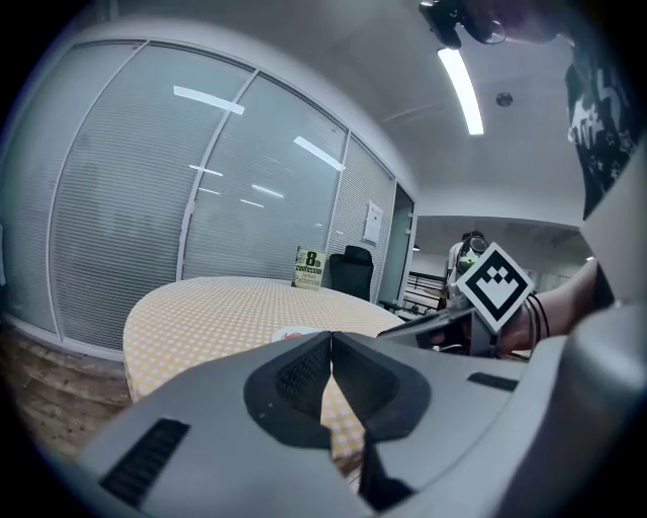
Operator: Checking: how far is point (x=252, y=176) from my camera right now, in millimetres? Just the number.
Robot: 919
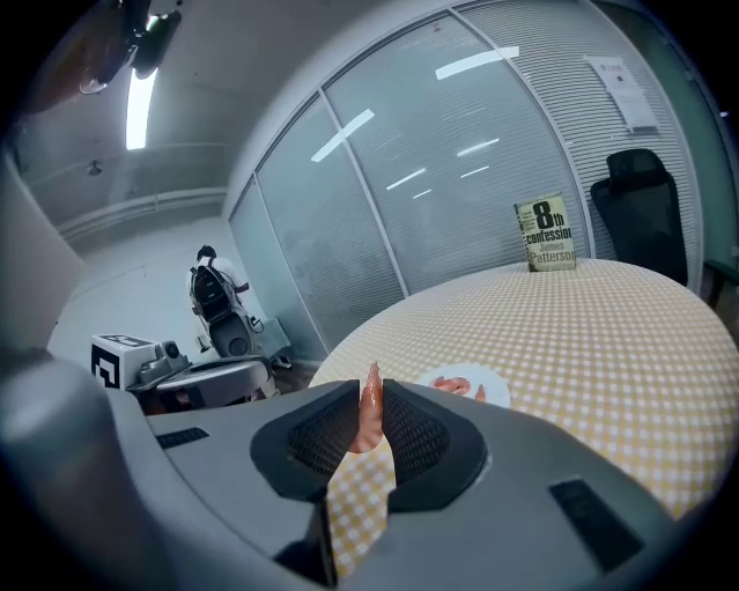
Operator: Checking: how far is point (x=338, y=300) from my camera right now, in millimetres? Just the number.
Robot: 1430
